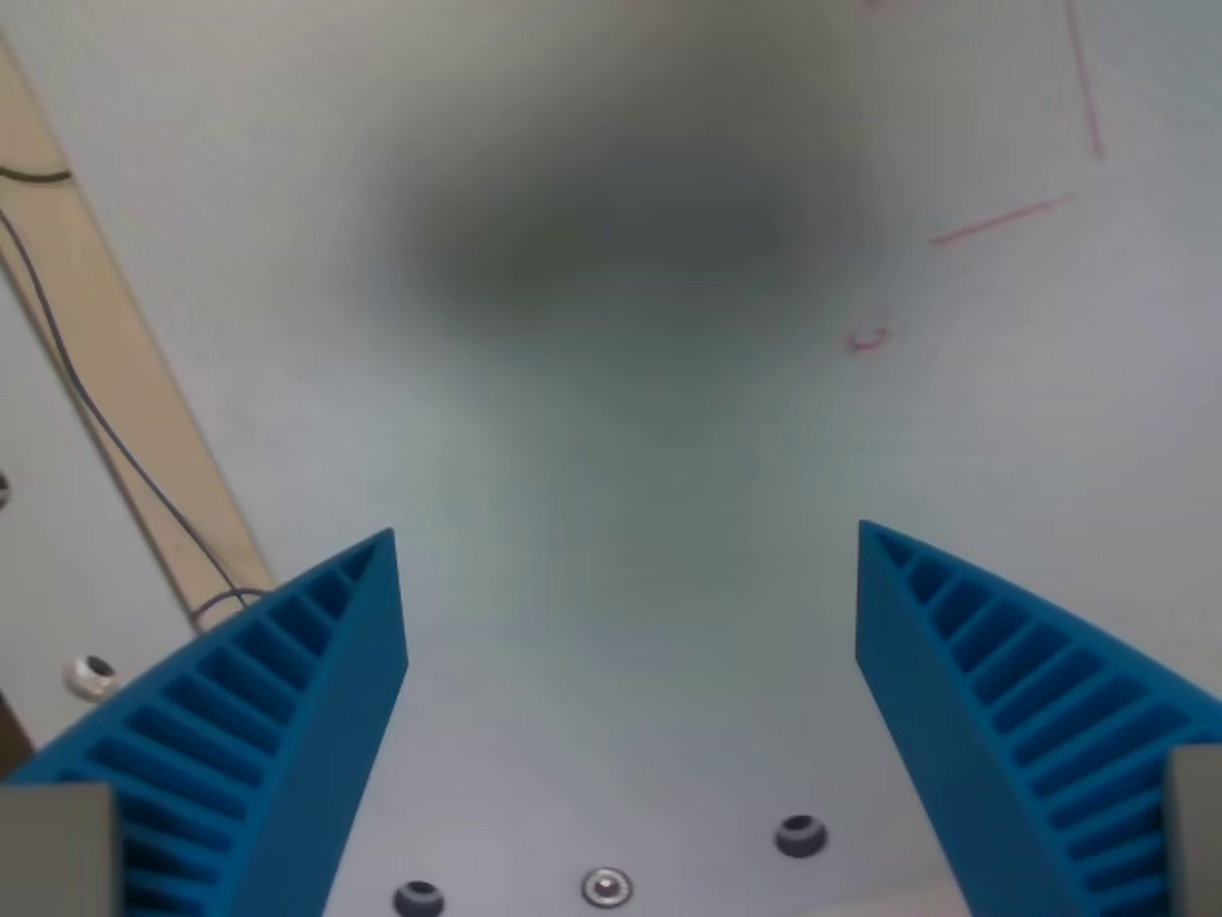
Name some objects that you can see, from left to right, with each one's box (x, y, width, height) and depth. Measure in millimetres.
1. wooden strip: [0, 36, 273, 572]; 336 mm
2. silver metal grommet: [63, 655, 57, 48]; 374 mm
3. silver metal grommet: [582, 867, 52, 42]; 401 mm
4. black rubber grommet: [773, 816, 56, 42]; 395 mm

